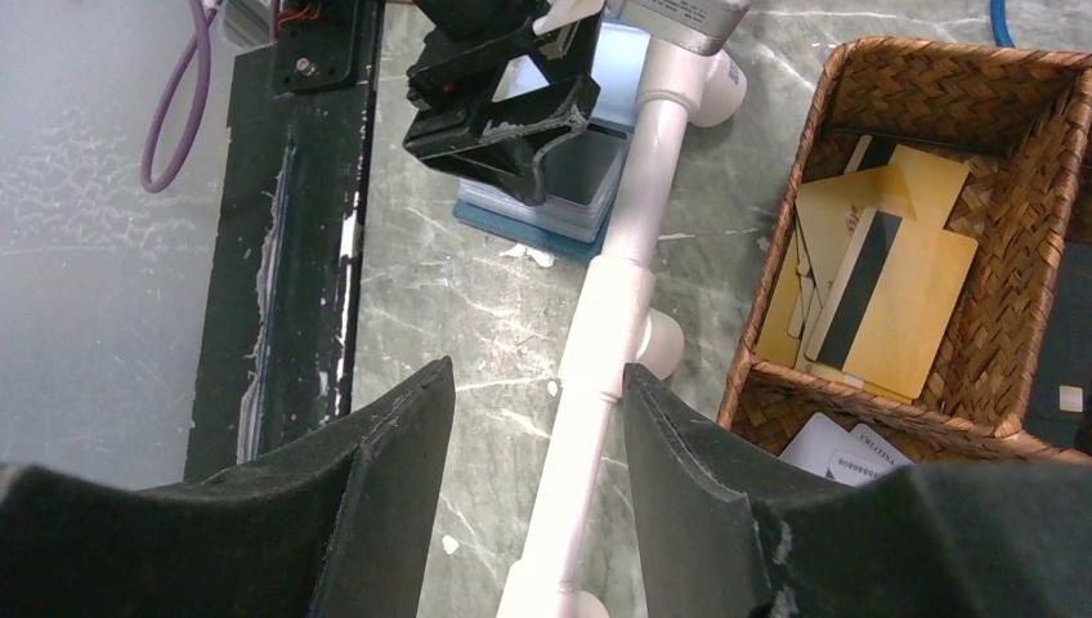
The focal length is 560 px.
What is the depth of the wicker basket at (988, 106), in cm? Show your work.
True span: about 18.5 cm
Edge pixels: (905, 39), (905, 449)
Span in the image = 449 - 39 = 410 px
Distance from the camera = focal length * true span / span in the image = 560 * 18.5 / 410 = 25.3 cm
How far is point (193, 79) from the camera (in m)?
0.459
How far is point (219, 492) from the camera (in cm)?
6.0
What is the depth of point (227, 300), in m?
0.396
